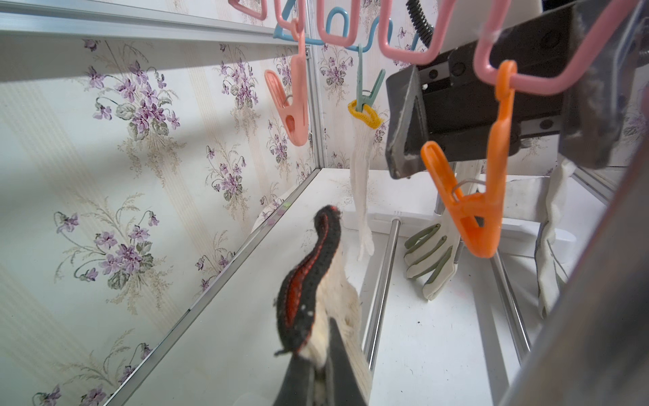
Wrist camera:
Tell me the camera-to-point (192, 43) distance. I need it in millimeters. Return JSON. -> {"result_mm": 401}
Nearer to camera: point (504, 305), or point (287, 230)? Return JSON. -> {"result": "point (504, 305)"}
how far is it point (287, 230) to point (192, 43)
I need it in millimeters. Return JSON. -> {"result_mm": 385}
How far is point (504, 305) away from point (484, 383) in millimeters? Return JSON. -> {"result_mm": 120}
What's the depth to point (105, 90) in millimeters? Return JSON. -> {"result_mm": 294}
